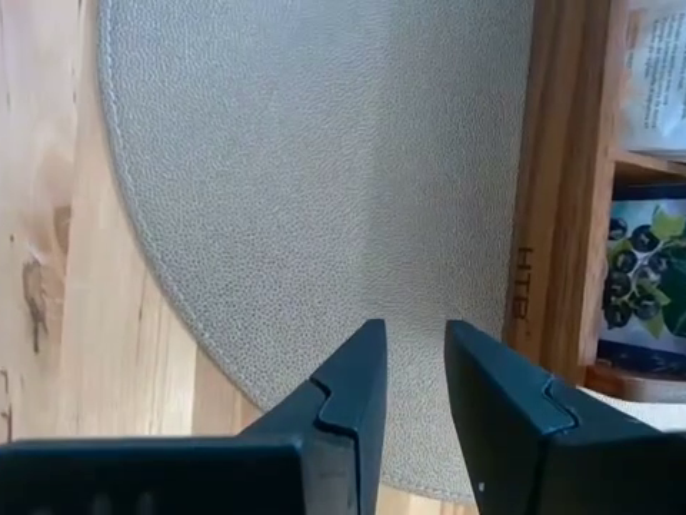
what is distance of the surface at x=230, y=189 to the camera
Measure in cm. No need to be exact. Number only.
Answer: 17
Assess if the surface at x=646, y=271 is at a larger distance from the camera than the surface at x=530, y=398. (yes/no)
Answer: Yes
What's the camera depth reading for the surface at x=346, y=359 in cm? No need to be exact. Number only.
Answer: 8
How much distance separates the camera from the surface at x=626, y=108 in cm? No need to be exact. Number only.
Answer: 16
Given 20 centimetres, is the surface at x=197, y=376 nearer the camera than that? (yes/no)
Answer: Yes
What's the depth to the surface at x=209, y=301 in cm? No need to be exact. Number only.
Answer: 17
